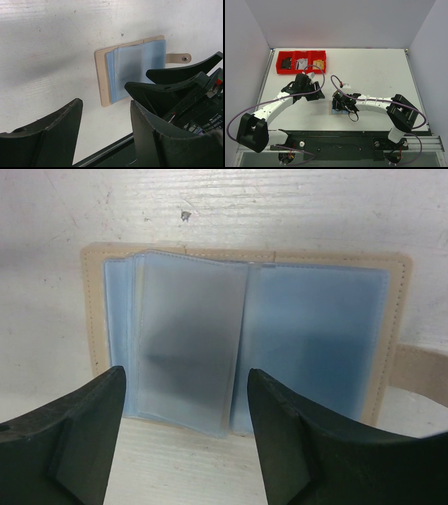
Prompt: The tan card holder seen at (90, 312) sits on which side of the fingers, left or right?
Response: Left.

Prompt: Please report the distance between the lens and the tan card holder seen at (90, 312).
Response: ~0.179 meters.

